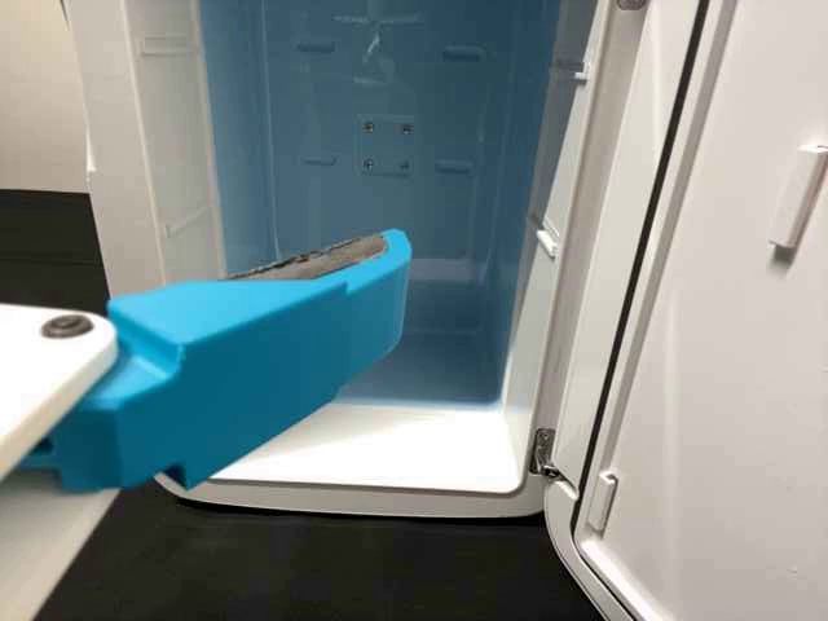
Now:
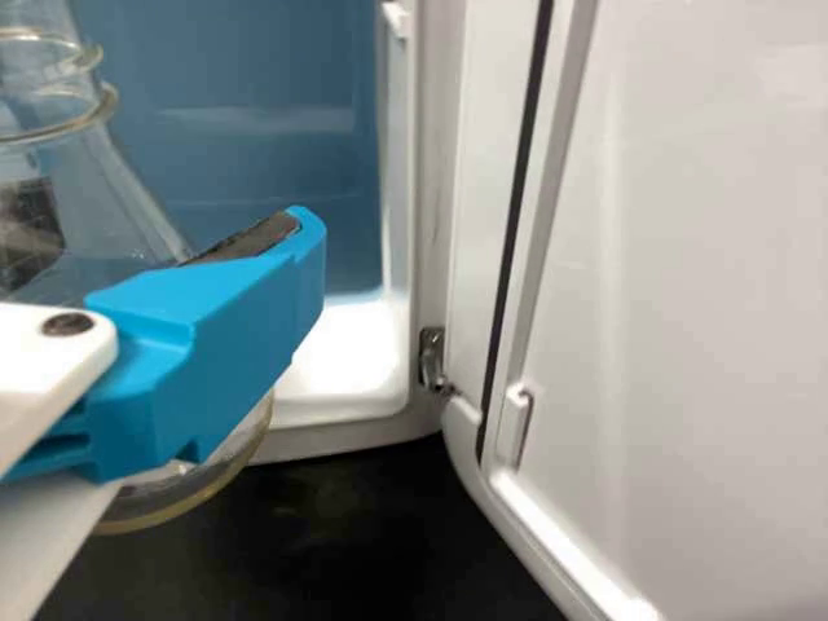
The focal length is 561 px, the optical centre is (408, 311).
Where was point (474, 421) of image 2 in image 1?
[572, 498]
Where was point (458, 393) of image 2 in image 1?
[561, 477]
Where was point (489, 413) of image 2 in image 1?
[585, 490]
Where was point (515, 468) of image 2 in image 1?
[601, 535]
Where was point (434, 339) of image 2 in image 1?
[546, 437]
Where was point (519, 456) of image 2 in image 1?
[604, 526]
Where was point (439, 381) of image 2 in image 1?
[547, 466]
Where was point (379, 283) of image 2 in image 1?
[496, 401]
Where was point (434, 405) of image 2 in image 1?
[541, 488]
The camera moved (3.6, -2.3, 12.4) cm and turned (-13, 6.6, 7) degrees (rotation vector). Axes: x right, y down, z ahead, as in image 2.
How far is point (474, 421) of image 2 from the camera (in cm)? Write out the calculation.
In image 1: (572, 498)
Lens distortion: small
Corrected for the turn = (572, 498) rotated by (13, -6.6, -7) degrees = (511, 346)
Shift in y = 346 − 421 = -75 px
Pixels from centre = 346 − 311 = 35 px
Depth = (focal length × move down − pixels from centre × move ahead) ÷ shift = (561 × (-2.3) − 35 × 12.4) ÷ (-75) = (-1290.3 − 434) ÷ (-75) = -1724.3 ÷ (-75) = 23.0 cm
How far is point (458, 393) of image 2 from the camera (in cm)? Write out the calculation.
In image 1: (561, 477)
Lens distortion: small
Corrected for the turn = (561, 477) rotated by (13, -6.6, -7) degrees = (499, 328)
Shift in y = 328 − 393 = -65 px
Pixels from centre = 328 − 311 = 17 px
Depth = (focal length × move down − pixels from centre × move ahead) ÷ shift = (561 × (-2.3) − 17 × 12.4) ÷ (-65) = (-1290.3 − 210.8) ÷ (-65) = -1501.1 ÷ (-65) = 23.1 cm
